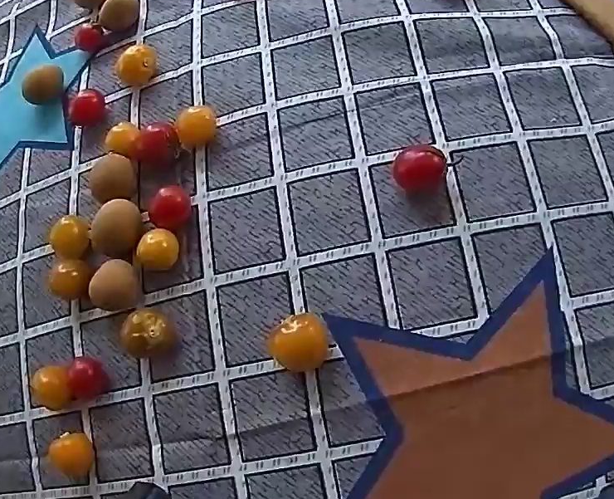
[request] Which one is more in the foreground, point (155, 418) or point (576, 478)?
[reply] Point (576, 478)
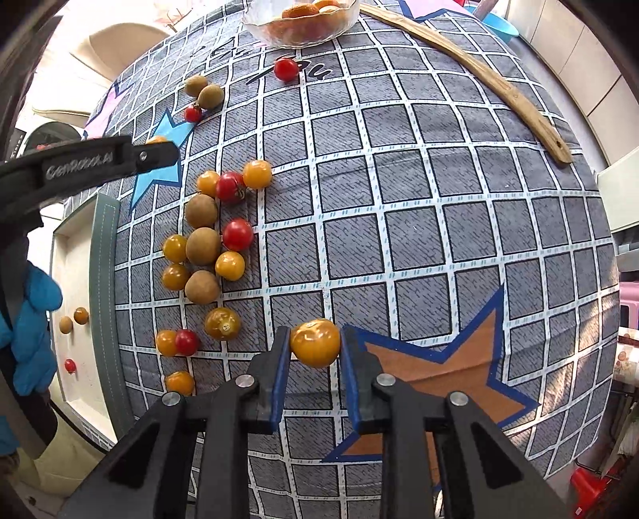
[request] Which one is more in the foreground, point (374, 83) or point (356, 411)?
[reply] Point (356, 411)
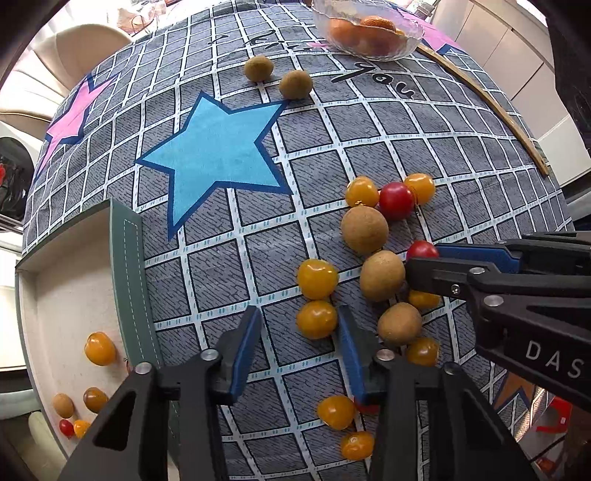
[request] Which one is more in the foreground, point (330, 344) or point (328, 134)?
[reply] Point (330, 344)
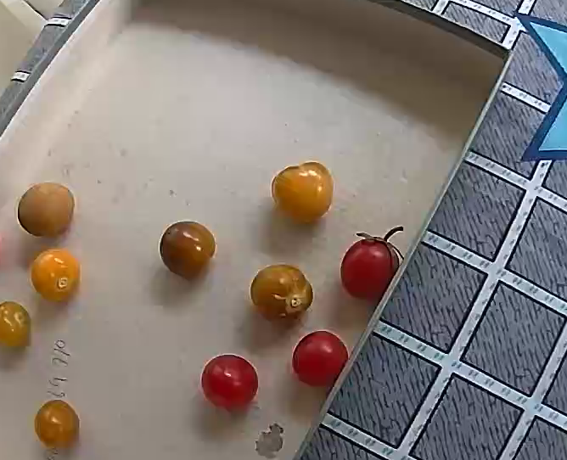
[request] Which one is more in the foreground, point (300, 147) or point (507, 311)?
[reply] Point (507, 311)
